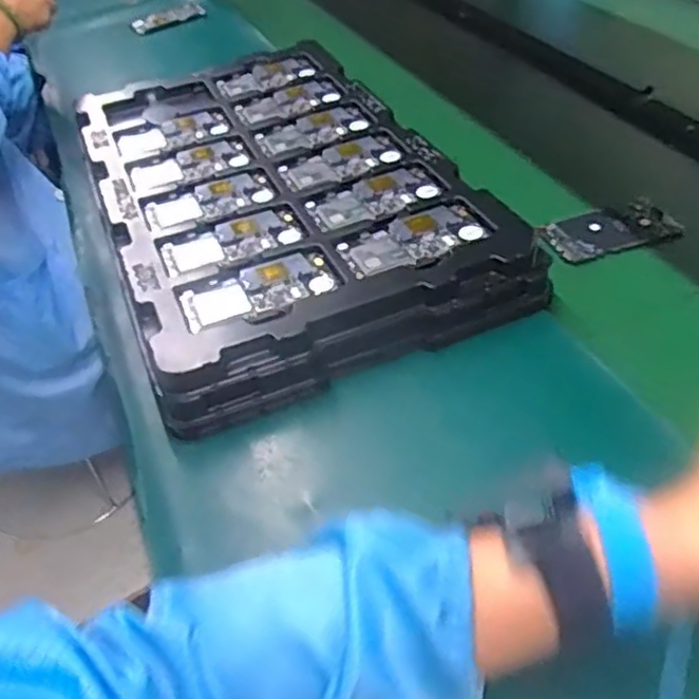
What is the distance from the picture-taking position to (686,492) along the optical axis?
0.327 m

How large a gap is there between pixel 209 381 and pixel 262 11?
3.097 ft

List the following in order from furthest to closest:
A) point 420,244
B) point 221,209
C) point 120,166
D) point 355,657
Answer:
point 120,166 > point 221,209 > point 420,244 > point 355,657

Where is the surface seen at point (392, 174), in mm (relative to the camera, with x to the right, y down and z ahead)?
(43, -175, 711)

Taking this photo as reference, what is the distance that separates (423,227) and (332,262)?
0.094 m

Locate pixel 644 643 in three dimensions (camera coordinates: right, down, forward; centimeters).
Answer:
(14.7, 14.6, 35.3)

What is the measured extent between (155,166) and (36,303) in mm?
420

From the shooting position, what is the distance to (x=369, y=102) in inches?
32.83

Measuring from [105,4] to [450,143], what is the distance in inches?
39.73

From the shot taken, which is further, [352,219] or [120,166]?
[120,166]

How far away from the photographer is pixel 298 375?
54.5 centimetres

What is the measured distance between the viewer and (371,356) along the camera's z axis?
1.837 ft

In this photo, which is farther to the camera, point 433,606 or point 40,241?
point 40,241

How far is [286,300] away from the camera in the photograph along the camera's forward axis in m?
0.576

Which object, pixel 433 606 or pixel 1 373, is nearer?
pixel 433 606

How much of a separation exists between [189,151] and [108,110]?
18.5cm

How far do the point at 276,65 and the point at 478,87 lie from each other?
1.409ft

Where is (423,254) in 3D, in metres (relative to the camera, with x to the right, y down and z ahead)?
(0.063, -0.080, 0.604)

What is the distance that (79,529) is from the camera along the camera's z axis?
1.381 m

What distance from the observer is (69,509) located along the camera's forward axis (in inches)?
55.07

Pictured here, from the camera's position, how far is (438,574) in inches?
12.55

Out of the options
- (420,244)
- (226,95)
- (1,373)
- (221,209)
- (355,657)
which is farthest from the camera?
(1,373)

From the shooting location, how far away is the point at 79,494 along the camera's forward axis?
139.6 cm
